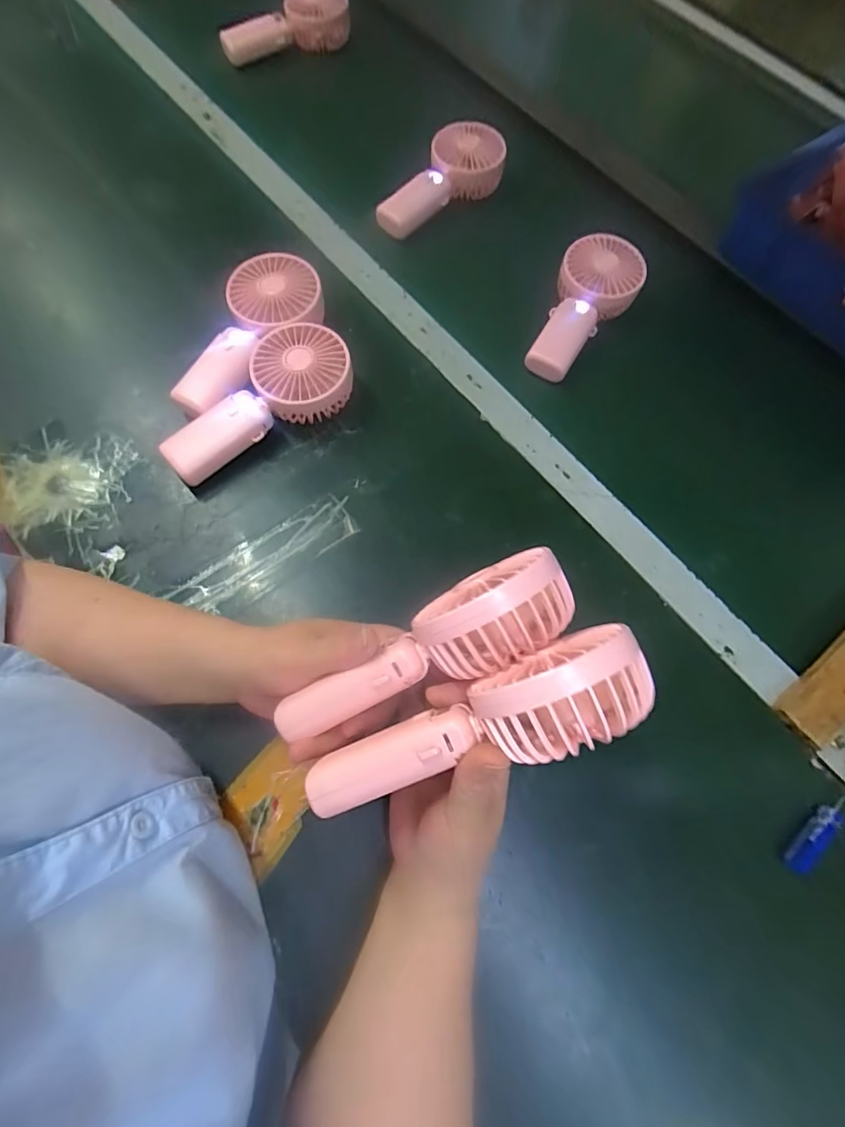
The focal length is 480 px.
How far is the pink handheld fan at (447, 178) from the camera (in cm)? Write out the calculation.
Edges: (490, 126), (397, 240)
Real span ≈ 17.7 cm
Span in the image = sqrt((490 - 397)^2 + (240 - 126)^2) = 147 px
Depth = focal length * real span / span in the image = 480 * 17.7 / 147 = 57.8 cm
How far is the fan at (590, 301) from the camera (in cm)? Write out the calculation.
Edges: (620, 237), (548, 381)
Real span ≈ 16.9 cm
Span in the image = sqrt((620 - 548)^2 + (381 - 237)^2) = 161 px
Depth = focal length * real span / span in the image = 480 * 16.9 / 161 = 50.4 cm
